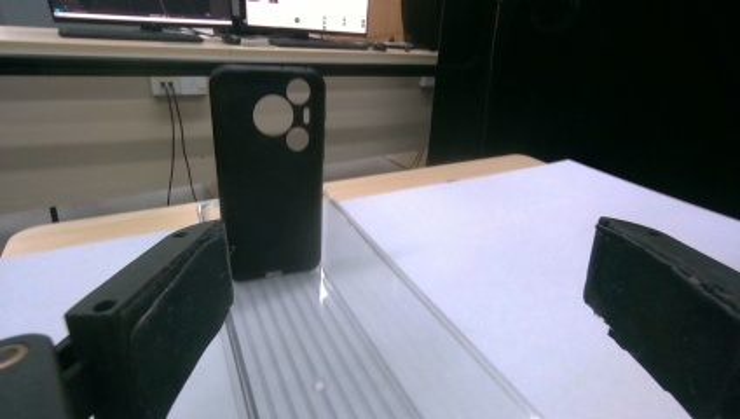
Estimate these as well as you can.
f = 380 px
How far does the black phone case lie from the point of view of this shot?
~282 mm.

How long would the black phone case be if I held it up to a ruler?
~163 mm.

From this photo, how wide is the black phone case?
~77 mm.

